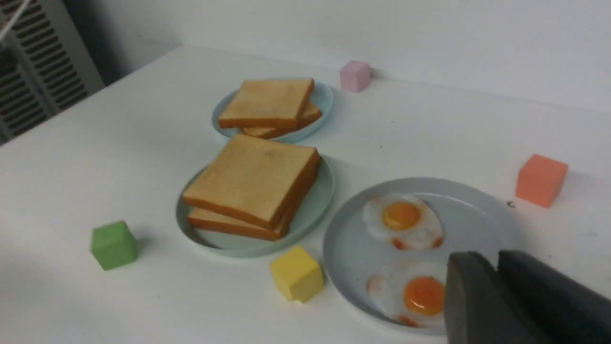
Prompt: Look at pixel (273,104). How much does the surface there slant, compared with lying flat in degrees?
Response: 5 degrees

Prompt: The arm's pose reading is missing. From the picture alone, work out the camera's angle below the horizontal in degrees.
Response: 38 degrees

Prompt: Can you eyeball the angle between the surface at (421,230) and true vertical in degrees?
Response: 88 degrees

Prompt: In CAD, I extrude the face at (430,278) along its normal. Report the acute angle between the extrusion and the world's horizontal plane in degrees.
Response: 79 degrees

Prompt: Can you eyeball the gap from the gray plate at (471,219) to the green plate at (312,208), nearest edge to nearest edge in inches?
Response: 0.8 inches

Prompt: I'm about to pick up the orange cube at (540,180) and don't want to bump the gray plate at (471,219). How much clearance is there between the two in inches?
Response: 1.2 inches

